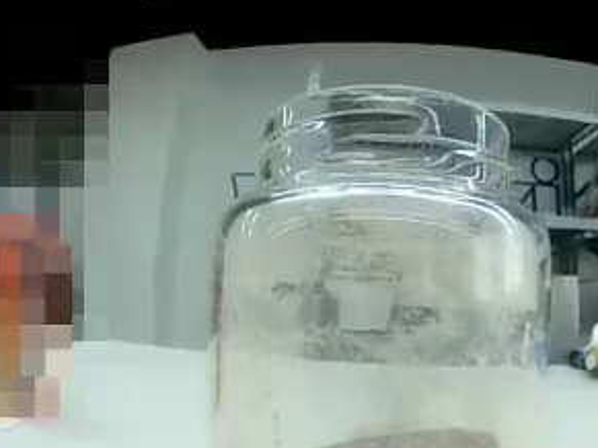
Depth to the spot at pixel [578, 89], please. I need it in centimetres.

242.7 centimetres

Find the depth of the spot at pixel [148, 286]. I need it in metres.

2.592 metres

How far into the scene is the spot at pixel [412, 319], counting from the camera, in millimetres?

66 millimetres

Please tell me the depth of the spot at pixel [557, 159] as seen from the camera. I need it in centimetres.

235.4 centimetres

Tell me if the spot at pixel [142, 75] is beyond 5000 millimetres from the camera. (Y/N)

N

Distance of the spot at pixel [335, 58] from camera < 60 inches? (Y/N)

N

